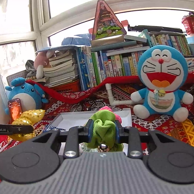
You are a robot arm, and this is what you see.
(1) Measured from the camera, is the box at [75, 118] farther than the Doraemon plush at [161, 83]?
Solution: yep
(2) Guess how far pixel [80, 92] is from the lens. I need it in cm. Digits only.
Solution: 52.9
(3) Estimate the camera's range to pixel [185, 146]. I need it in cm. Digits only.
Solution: 5.0
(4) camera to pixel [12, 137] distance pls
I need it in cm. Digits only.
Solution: 18.1
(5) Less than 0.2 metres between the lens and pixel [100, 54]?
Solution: nope
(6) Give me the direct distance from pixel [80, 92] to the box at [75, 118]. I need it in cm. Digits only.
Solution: 12.9
